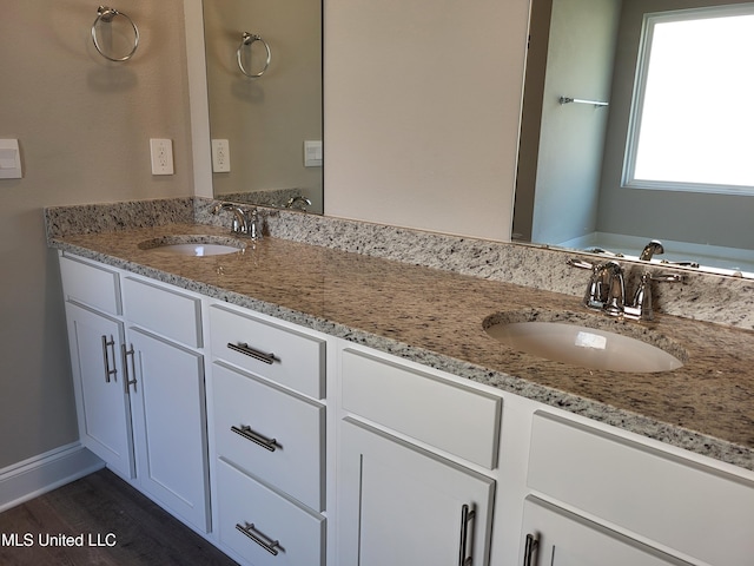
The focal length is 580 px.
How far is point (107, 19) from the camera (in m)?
1.964
